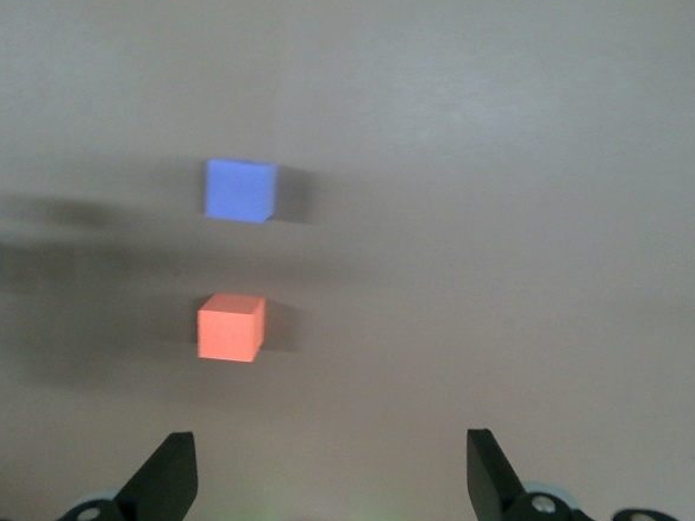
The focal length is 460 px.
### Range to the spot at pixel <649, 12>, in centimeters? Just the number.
47.2

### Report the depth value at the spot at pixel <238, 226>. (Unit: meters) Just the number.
0.559

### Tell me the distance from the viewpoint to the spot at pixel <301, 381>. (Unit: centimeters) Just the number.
61.1

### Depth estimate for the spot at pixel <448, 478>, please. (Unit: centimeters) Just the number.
64.0

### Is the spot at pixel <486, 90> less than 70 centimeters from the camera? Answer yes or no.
Yes

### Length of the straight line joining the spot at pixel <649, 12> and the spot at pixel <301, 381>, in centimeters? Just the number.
58.0

